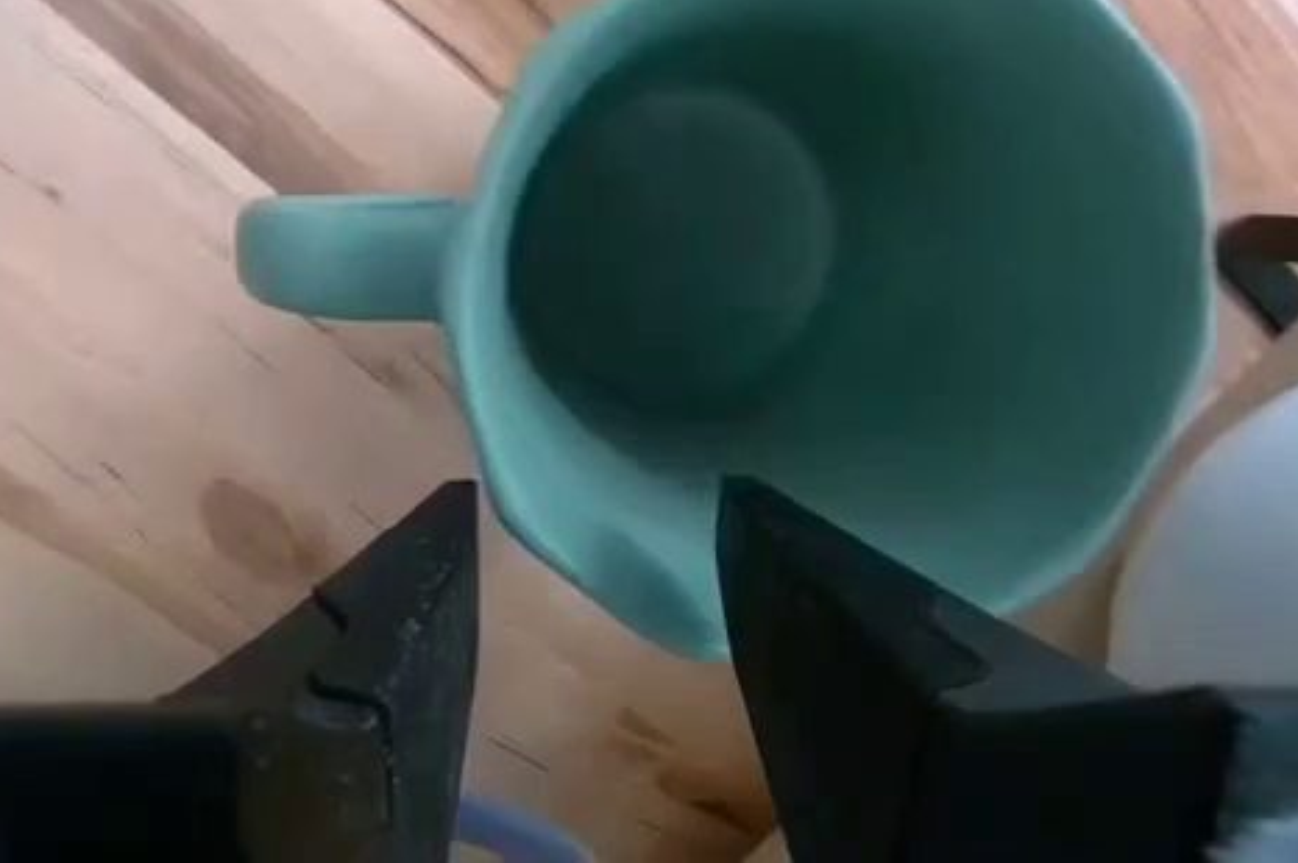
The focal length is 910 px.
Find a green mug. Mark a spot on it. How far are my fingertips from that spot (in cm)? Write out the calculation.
Where the fingertips would meet: at (608, 517), depth ≈ 10.9 cm
Green mug: at (837, 251), depth ≈ 18.0 cm
Ahead = object depth − fingertip depth = 18.0 − 10.9 = 7.1 cm
Right of the fingertips ≈ 5.3 cm
Down from the fingertips ≈ -4.1 cm
Total distance = √(ahead² + right² + down²) = √(7.1² + 5.3² + (-4.1)²) = 9.8 cm
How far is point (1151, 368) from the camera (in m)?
0.111
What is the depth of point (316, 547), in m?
0.210
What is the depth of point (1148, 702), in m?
0.044
